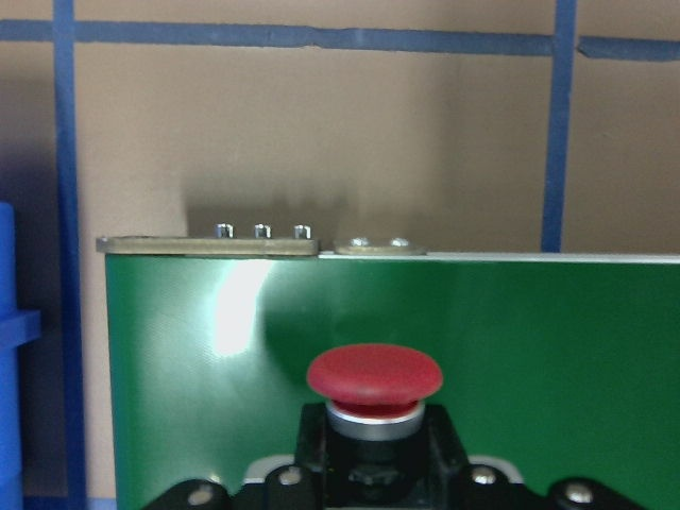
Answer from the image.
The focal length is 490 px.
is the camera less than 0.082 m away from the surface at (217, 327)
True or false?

false

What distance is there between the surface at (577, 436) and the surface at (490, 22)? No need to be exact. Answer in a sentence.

Going straight from the surface at (577, 436) to the surface at (490, 22) covers 19 cm.

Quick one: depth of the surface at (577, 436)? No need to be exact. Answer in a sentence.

The surface at (577, 436) has a depth from the camera of 19 cm.

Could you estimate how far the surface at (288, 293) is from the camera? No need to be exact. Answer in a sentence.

The surface at (288, 293) lies at roughly 18 cm from the camera.

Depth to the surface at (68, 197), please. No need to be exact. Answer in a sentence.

Along the camera's viewing axis, the surface at (68, 197) is 24 cm out.

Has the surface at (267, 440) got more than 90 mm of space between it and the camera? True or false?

true

